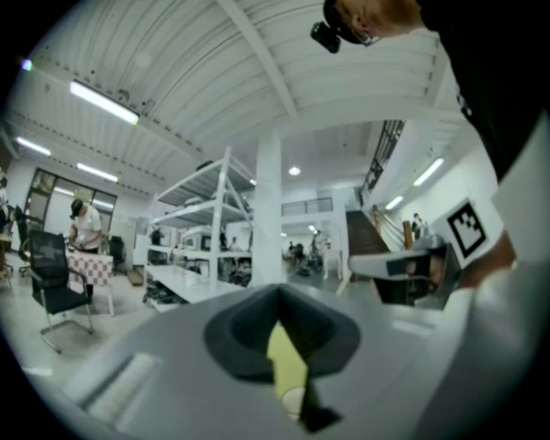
Which object has the greater depth, the point at column 210, row 120 or the point at column 220, row 149?
the point at column 220, row 149
Out of the point at column 168, row 167 and the point at column 202, row 125, which is closer in?
the point at column 202, row 125
Find the depth of the point at column 188, row 123.
roughly 149cm
Straight-line distance, the point at column 220, row 149 to the point at column 202, row 125?
roughly 54cm
